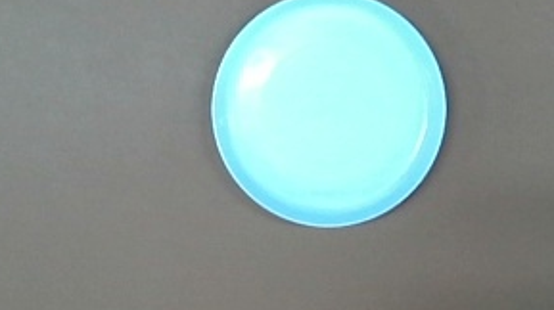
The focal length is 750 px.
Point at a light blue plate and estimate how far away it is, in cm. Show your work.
Location: (330, 106)
Endpoints: (245, 26), (411, 191)
Apparent span = sqrt((411 - 245)**2 + (191 - 26)**2) = 234 px
Actual span ~ 18.6 cm
Distance from the camera = focal length * actual span / apparent span = 750 * 18.6 / 234 = 59.6 cm
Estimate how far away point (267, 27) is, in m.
0.586
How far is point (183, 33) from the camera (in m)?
0.601
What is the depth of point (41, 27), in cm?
60.2
